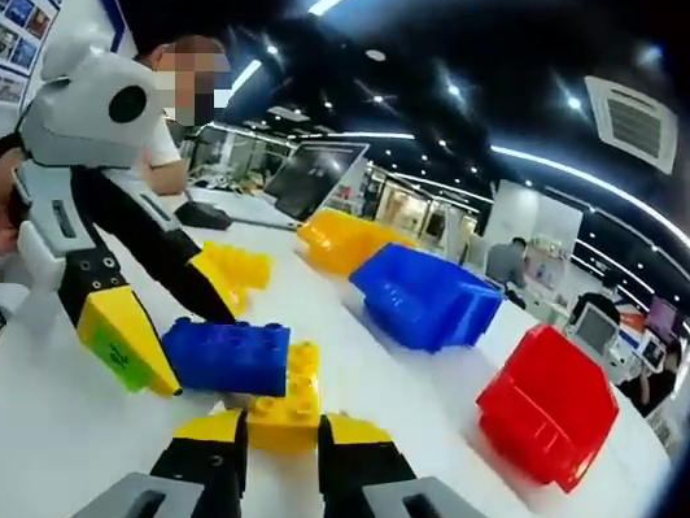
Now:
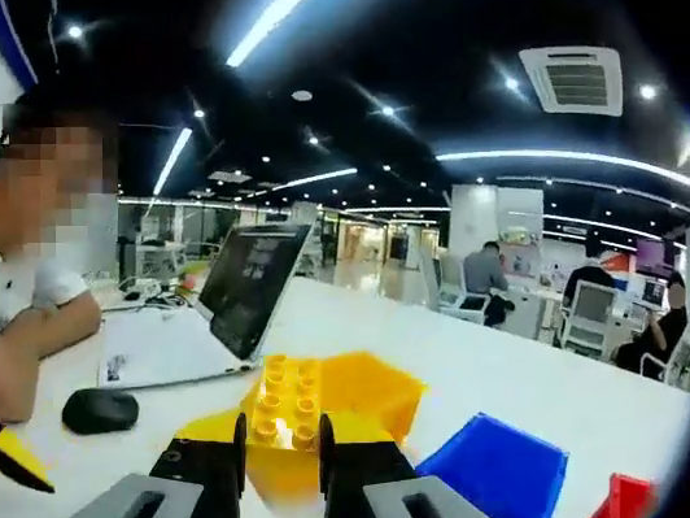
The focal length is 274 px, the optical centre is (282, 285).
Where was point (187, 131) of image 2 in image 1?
[256, 63]
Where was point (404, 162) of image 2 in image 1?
[459, 144]
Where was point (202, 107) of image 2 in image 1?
[279, 44]
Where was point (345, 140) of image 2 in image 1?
[409, 107]
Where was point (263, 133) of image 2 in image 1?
[331, 80]
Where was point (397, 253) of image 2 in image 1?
[434, 230]
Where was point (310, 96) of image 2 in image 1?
[383, 58]
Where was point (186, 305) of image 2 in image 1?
[249, 195]
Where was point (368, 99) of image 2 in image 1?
[439, 76]
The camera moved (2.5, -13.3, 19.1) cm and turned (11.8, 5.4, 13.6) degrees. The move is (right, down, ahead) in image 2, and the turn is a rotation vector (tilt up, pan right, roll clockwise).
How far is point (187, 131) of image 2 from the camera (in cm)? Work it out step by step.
Same point in image 1: (256, 63)
Lens distortion: too large to triangulate
Depth by eye ≈ 342.9 cm
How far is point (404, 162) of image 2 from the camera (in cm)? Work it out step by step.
Same point in image 1: (459, 144)
Lens distortion: too large to triangulate
Depth by eye ≈ 390.1 cm
